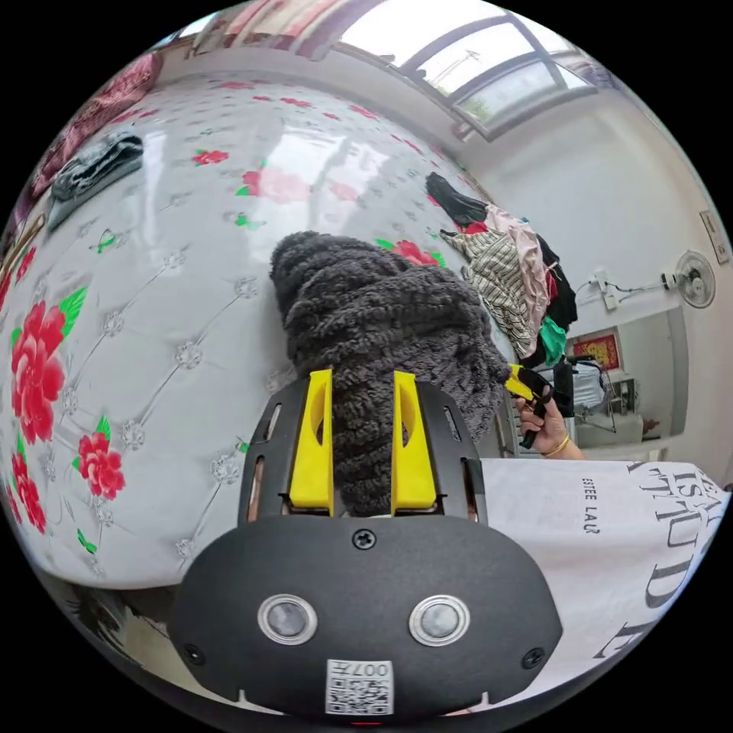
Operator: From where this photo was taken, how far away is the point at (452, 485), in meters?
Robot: I'd estimate 0.064 m.
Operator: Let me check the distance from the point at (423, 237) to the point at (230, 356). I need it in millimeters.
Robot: It's about 545 mm.
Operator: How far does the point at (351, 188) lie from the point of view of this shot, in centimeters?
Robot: Its depth is about 40.6 cm.
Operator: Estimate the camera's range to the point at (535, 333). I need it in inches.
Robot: Somewhere near 27.2 in.
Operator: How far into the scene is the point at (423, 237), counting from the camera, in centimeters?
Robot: About 50.8 cm.
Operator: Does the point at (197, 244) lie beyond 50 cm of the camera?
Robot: nope
